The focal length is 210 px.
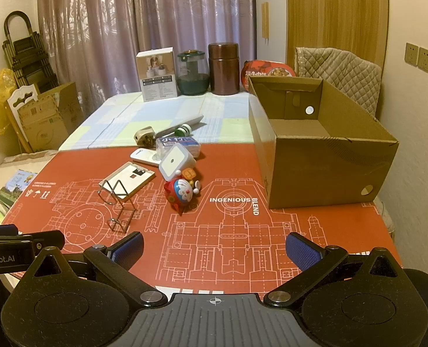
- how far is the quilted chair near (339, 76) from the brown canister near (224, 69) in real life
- 47.0cm
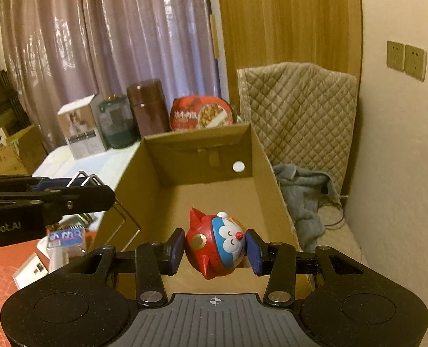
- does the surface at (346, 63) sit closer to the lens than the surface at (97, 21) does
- yes
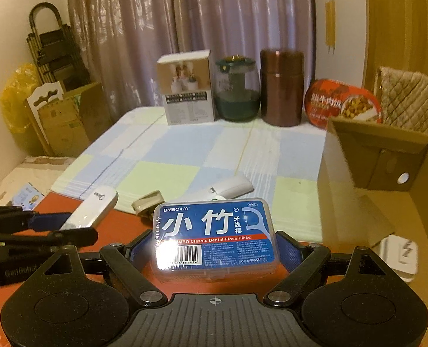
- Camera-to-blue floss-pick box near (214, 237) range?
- 12.2cm
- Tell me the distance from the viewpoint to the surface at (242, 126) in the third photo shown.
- 54.1cm
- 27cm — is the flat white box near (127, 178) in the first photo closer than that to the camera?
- no
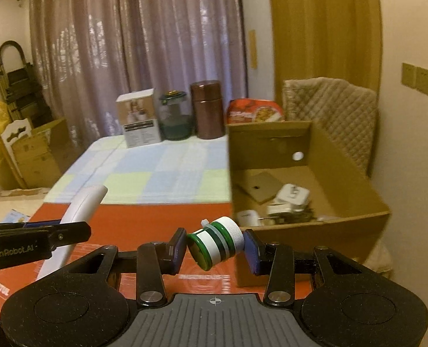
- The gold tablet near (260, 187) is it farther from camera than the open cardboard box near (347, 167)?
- yes
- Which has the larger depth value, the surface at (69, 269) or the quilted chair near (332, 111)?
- the quilted chair near (332, 111)
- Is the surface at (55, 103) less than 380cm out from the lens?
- yes
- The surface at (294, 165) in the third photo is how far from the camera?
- 40.1cm
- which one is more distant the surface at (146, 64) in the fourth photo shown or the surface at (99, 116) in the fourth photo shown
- the surface at (99, 116) in the fourth photo shown
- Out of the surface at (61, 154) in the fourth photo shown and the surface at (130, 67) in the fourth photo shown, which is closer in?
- the surface at (61, 154) in the fourth photo shown
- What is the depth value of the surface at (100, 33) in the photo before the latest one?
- 129.8cm
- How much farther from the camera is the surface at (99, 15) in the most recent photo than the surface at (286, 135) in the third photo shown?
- 68.6cm
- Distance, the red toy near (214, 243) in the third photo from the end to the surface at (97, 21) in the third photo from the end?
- 164.8cm
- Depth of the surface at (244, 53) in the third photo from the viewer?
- 122.1cm
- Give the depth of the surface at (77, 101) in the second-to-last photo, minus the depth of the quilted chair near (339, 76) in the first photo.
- 21.7cm
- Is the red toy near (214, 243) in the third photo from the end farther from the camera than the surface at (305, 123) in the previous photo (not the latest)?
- no
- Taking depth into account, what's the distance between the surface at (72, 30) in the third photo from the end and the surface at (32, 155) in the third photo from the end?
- 94.6cm
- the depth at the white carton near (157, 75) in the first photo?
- 70.9cm
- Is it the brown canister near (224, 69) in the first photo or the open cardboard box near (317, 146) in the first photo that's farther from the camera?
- the brown canister
